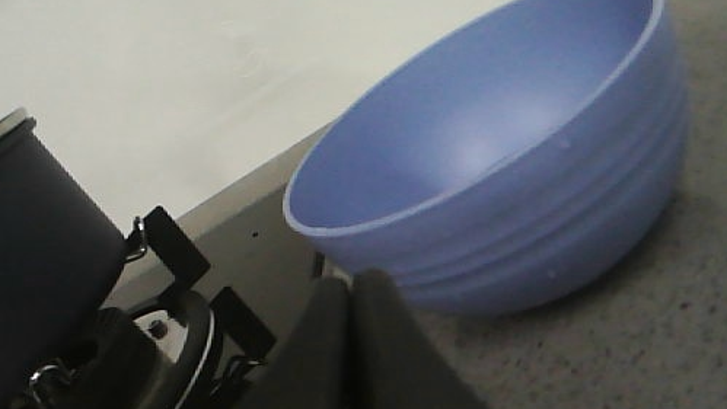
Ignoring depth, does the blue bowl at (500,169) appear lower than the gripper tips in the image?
no
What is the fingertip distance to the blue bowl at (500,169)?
7.8 cm
